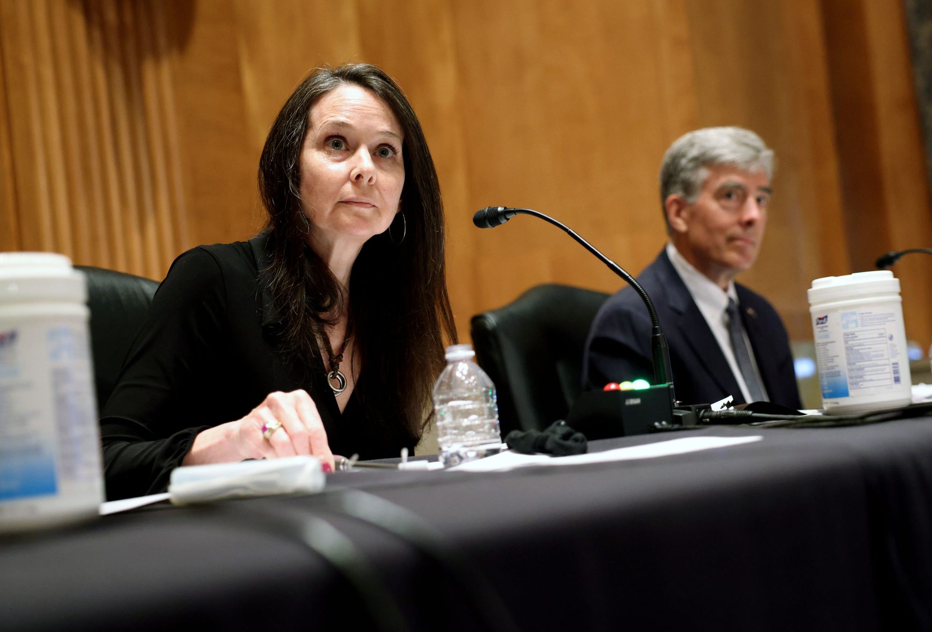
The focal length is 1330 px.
distance from camera to the plastic water bottle near 465,409	6.1 feet.
closest to lens, the gooseneck microphone near 655,338 or the white canister lid near 853,286	The white canister lid.
the disinfecting wipes canister near 860,341 span across	0.4 feet.
the plastic water bottle near 465,409 length estimate	0.5 feet.
the disinfecting wipes canister near 860,341 size along longest axis	0.6 feet.
the white paper on table near 607,455 depth (from camera)	4.7 feet.
the white canister lid near 853,286 length estimate	0.4 feet.
